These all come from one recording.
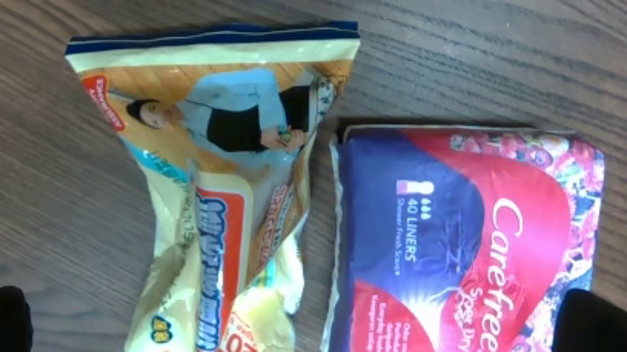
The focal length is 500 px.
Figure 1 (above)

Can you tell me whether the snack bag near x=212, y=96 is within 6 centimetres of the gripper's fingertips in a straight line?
No.
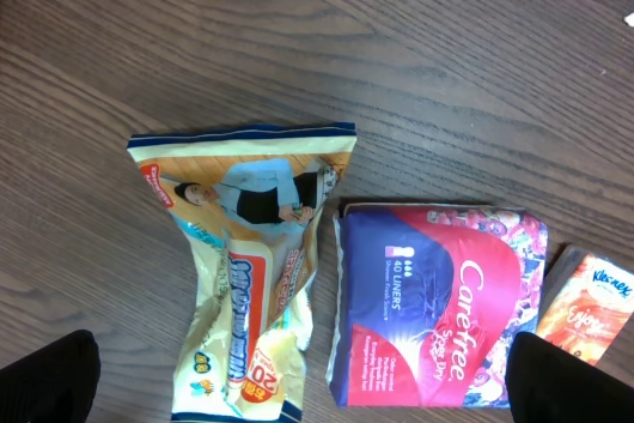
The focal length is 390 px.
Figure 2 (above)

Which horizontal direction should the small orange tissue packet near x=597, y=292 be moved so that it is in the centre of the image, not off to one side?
Left.
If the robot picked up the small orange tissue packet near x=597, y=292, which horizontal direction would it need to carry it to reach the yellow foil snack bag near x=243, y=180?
Left.
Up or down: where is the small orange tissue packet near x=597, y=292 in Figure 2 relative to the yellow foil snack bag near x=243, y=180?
Down.
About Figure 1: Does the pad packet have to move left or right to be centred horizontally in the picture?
Left.
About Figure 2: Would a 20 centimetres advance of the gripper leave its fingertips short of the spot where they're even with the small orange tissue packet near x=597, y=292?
No.
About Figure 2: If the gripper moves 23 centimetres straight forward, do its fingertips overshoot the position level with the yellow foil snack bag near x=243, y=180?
Yes.
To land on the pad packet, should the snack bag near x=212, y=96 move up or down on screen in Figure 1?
Down.
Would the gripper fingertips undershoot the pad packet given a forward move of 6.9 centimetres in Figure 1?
Yes.
